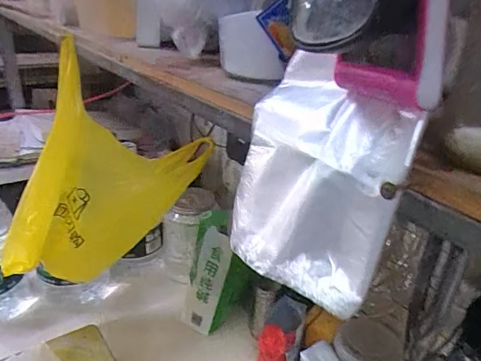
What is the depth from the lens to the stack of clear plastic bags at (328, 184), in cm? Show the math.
Edge pixels: (335, 55), (260, 275)
Real size parallel to the image plane ≈ 16.0 cm
Size in the image = √((335 − 260)² + (275 − 55)²) = 232 px
Focal length ≈ 400 px
Depth = focal length × real size ÷ size in the image = 400 × 16.0 ÷ 232 = 27.6 cm
